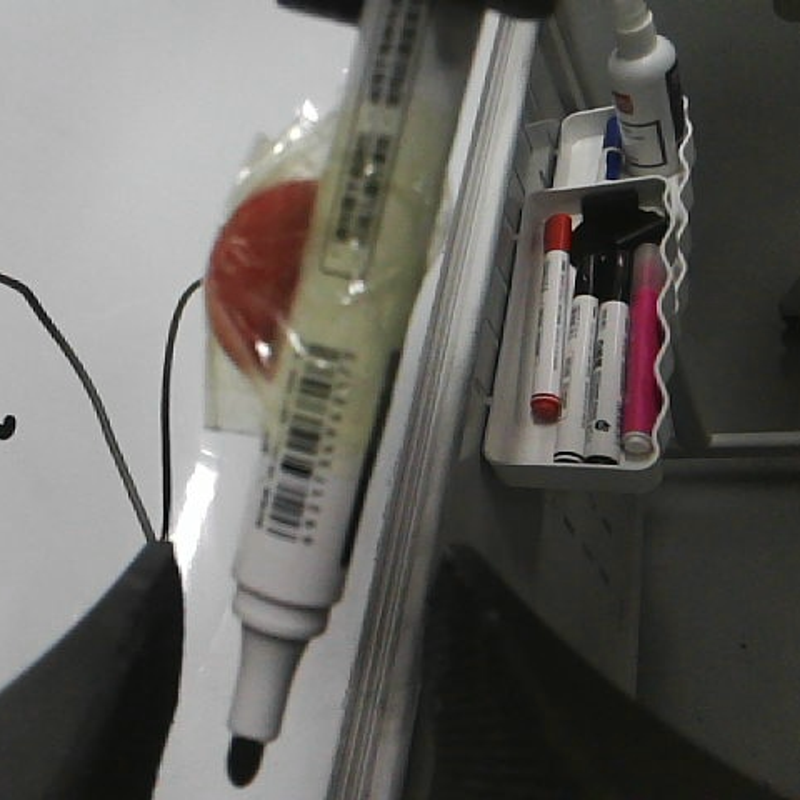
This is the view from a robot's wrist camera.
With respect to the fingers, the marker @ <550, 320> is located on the right.
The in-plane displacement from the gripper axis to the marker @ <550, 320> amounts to 0.147 m to the right and 0.070 m down.
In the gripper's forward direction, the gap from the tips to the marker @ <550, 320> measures 0.356 m.
